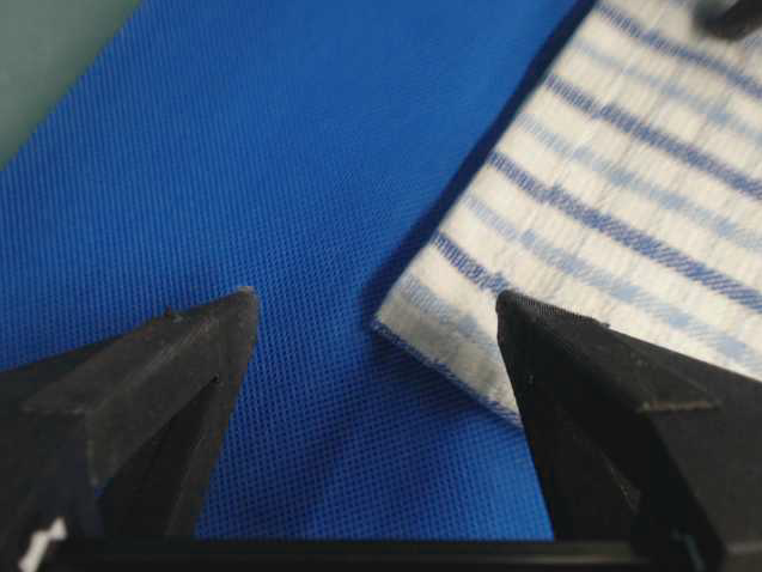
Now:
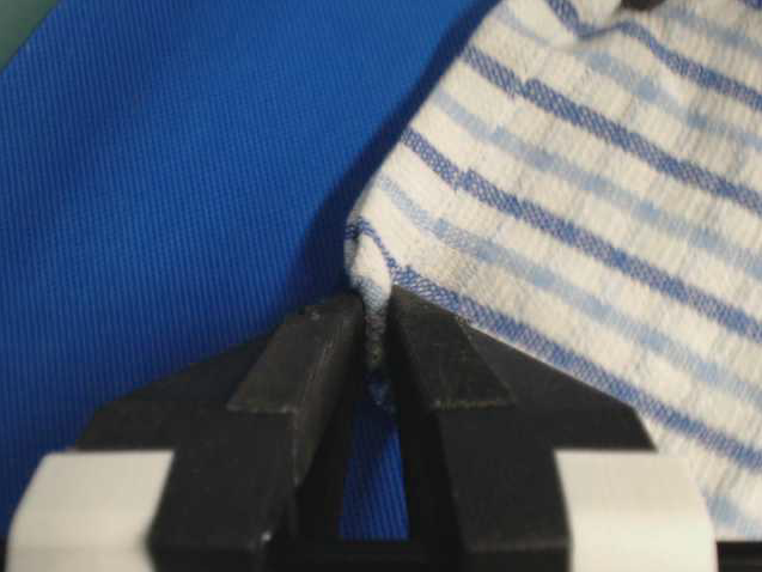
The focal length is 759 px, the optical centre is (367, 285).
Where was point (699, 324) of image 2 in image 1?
[752, 323]
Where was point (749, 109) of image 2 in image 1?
out of view
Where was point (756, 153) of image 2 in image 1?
out of view
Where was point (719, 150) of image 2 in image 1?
out of view
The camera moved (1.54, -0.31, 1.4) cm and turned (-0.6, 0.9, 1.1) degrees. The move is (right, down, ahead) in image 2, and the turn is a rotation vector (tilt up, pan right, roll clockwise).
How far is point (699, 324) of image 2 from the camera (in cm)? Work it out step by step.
Same point in image 1: (752, 323)
Lens distortion: small
Without the rotation = (752, 323) rotated by (0.6, -0.9, -1.1) degrees = (738, 308)
Shift in x = 738 - 699 = 39 px
Pixels from centre = 738 - 367 = 371 px
Depth = (focal length × move right - pixels from centre × move ahead) / shift = (759 × 1.54 - 371 × 1.4) / 39 = (1168.86 - 519.4) / 39 = 649.46 / 39 = 16.7 cm
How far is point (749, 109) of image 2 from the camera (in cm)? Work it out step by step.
Same point in image 1: out of view, so can't triangulate
Depth by eye ≈ 17.3 cm
